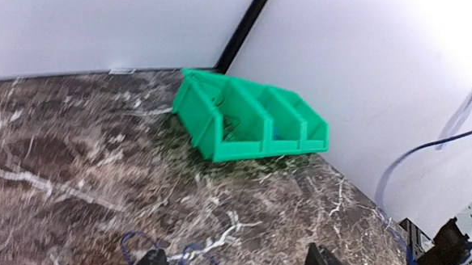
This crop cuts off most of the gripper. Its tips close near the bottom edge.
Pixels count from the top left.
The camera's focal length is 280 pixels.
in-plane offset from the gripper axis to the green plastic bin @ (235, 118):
0.2 centimeters to the right, 13.6 centimeters down
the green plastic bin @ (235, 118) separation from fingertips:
44.6 centimeters
